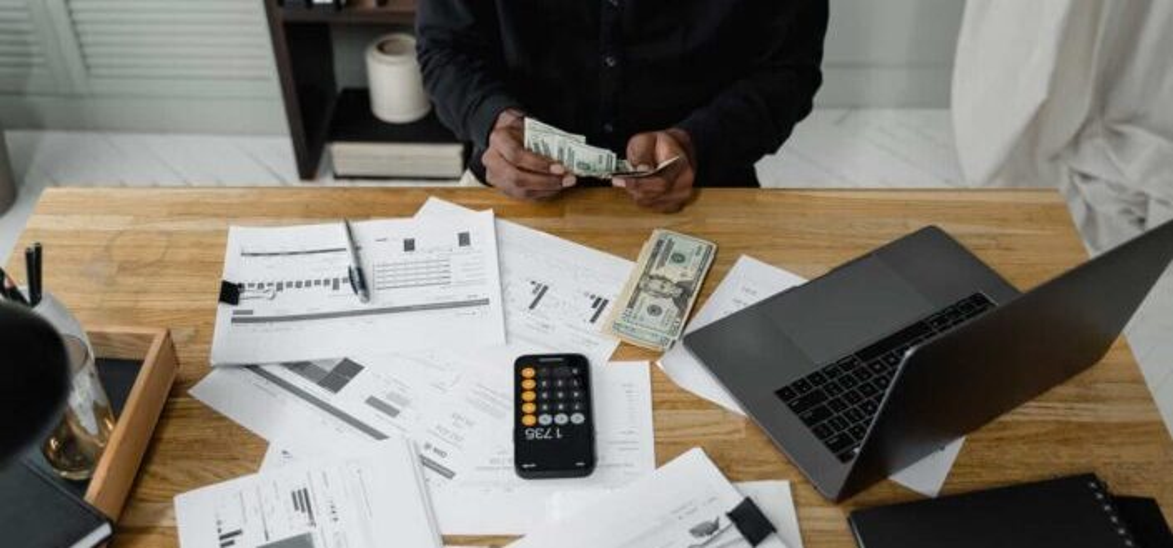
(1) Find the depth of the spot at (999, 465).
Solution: 144.8 cm
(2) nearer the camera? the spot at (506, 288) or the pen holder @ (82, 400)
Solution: the pen holder @ (82, 400)
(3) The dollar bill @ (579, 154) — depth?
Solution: 165.3 cm
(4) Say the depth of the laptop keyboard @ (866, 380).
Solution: 149.6 cm
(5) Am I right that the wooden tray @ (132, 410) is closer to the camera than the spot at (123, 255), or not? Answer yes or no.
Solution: yes
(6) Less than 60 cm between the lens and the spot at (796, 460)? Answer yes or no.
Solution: no
